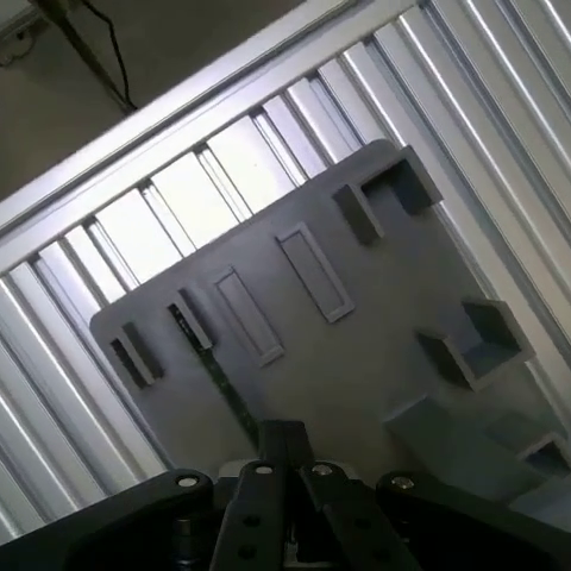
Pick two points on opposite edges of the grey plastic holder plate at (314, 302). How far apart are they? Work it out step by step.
Physical span ≈ 20.7 cm
Edges: (169, 460), (473, 281)
Span in pixels = sqrt((473 - 169)^2 + (460 - 281)^2) = 353 px
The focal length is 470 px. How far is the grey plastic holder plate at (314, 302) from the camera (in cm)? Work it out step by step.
Depth = focal length * physical span / span in pixels = 470 * 20.7 / 353 = 27.6 cm
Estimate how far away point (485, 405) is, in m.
0.27
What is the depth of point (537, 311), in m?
0.28
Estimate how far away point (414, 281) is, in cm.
27.2
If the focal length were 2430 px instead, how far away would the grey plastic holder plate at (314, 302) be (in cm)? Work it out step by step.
Depth = focal length * physical span / span in pixels = 2430 * 20.7 / 353 = 142.5 cm
